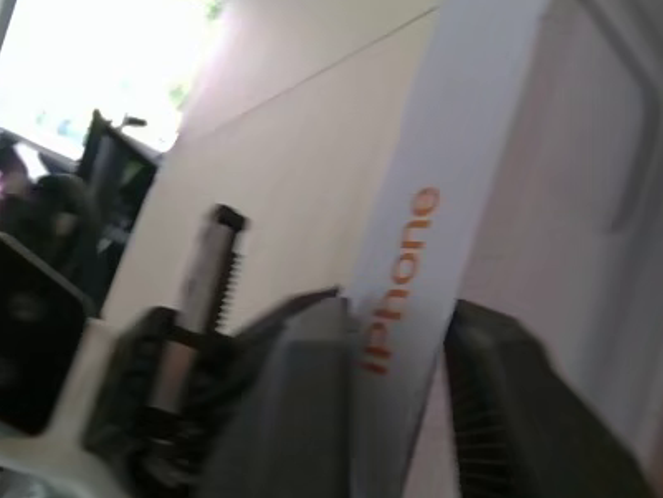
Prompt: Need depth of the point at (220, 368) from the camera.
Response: Looks like 19 centimeters.

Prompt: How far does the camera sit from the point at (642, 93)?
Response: That's 17 centimeters.

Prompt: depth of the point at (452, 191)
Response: Approximately 10 centimeters.

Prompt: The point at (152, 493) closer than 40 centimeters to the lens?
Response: Yes.

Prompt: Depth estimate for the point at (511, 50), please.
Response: Around 10 centimeters.

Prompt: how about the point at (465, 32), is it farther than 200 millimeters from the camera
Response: No.

